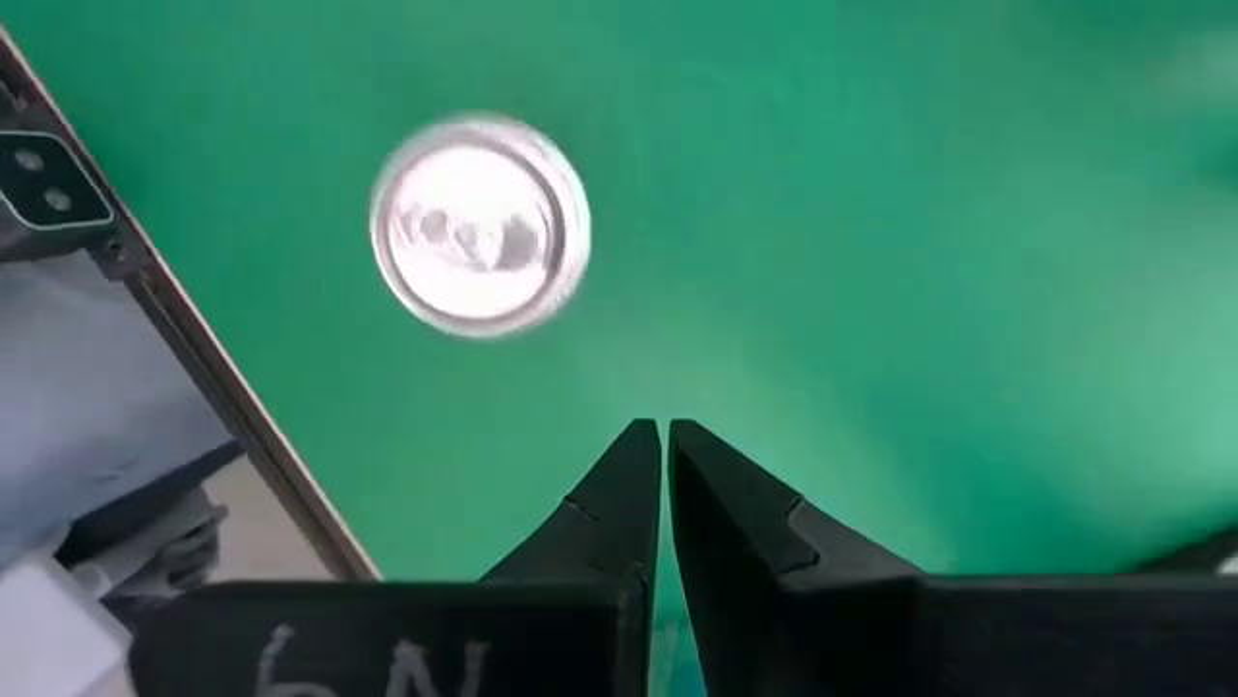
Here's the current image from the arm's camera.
[INFO] the silver can breadth: 6 cm
[INFO] the silver can range from camera: 17 cm
